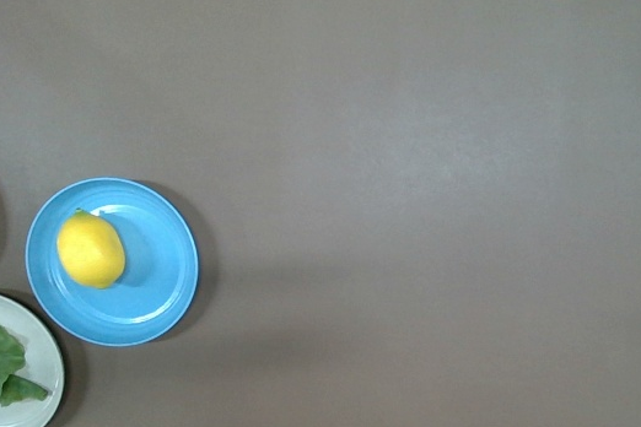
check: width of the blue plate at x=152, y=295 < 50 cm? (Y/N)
Y
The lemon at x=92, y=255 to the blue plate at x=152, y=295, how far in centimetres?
A string stretched from the lemon at x=92, y=255 to the blue plate at x=152, y=295 would measure 8.4 cm.
